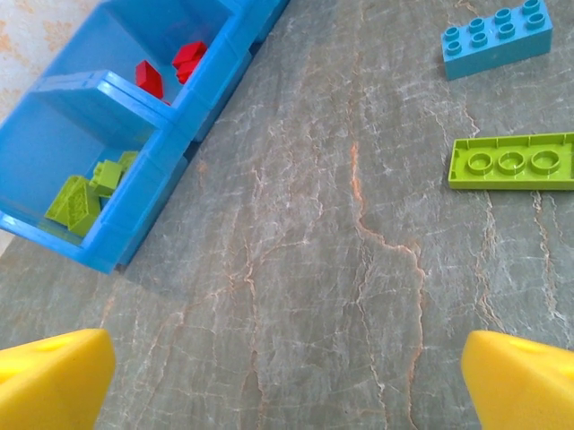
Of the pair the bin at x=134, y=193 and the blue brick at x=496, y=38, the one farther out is the bin.
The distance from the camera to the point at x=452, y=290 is 19.6 centimeters.
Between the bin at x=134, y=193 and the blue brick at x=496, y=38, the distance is 31.1 centimeters.
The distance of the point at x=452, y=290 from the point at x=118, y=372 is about 26.6 centimeters.
